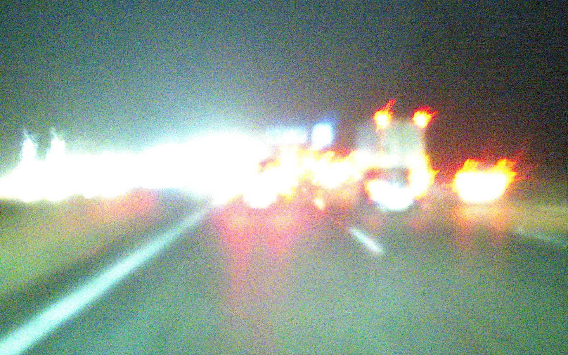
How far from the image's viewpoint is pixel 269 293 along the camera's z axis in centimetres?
1197

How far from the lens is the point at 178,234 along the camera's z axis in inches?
820

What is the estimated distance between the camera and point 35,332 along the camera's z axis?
8979 millimetres

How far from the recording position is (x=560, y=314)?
10.3m

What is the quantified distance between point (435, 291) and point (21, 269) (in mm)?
4963

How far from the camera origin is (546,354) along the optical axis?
8153 mm

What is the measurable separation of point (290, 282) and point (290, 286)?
292 mm

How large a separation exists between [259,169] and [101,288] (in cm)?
1686

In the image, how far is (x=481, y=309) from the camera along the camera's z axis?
34.6 ft

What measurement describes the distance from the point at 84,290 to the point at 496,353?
5491mm

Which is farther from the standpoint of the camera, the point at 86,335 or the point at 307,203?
the point at 307,203

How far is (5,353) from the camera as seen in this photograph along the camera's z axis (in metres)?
8.03

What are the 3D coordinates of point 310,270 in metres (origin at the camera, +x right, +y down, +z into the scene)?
(0.40, 1.37, 14.41)

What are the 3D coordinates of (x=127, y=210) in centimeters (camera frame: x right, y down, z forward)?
(-324, 76, 2131)

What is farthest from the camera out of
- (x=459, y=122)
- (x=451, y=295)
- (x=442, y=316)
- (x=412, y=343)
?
(x=459, y=122)

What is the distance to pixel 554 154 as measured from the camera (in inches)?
1594

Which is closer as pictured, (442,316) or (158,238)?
(442,316)

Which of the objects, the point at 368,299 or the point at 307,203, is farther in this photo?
the point at 307,203

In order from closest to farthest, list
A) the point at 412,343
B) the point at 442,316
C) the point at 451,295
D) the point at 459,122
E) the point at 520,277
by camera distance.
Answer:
the point at 412,343 < the point at 442,316 < the point at 451,295 < the point at 520,277 < the point at 459,122

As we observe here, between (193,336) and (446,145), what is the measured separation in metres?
49.0

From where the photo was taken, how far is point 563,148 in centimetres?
4057

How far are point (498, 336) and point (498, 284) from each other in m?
4.13

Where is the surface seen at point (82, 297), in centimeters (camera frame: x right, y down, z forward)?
(-224, 138, 1139)
